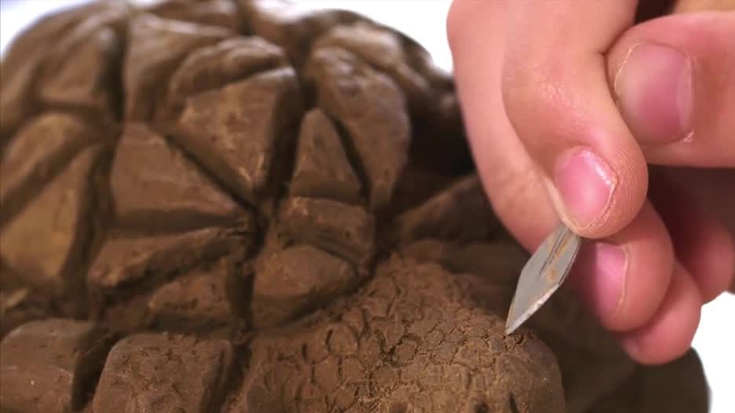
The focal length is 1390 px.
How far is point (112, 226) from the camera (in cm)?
21.5
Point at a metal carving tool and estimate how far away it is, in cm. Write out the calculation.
Pixel: (543, 275)
Endpoints: (506, 334), (571, 232)
Apparent size = √((571 − 506)² + (334 − 232)²) = 121 px
True size ≈ 1.7 cm
Depth = focal length × true size / apparent size = 1390 × 1.7 / 121 = 19.5 cm
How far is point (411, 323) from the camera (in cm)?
20.0
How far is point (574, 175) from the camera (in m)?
0.190
